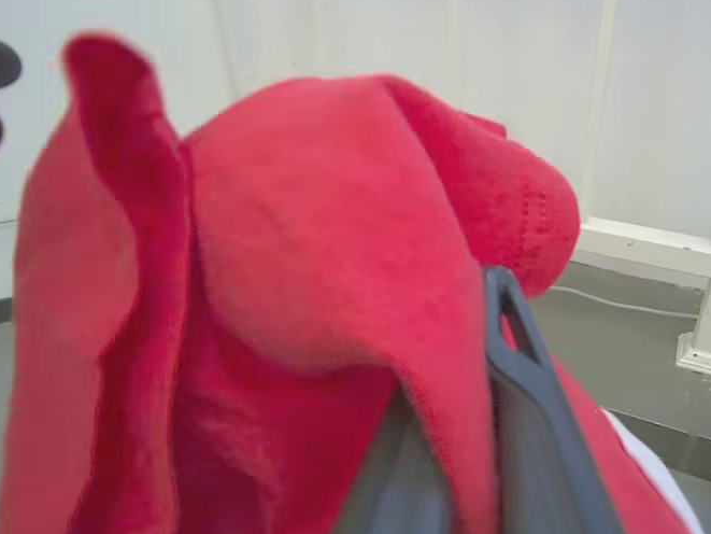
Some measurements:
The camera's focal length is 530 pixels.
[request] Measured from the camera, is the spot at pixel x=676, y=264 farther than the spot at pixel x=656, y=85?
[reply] No.
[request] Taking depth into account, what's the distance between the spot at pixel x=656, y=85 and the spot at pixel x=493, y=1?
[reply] ~31.2 cm.
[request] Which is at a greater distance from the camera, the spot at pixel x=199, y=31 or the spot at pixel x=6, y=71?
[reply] The spot at pixel x=199, y=31.
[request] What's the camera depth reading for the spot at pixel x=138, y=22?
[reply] ~88.6 cm.
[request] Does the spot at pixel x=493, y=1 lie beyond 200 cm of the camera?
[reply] No.
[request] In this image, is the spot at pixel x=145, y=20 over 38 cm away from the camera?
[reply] Yes.
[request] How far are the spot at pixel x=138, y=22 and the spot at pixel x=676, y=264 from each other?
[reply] ~89.2 cm.
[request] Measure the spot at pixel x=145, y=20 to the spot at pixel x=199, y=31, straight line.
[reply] ~7.9 cm.
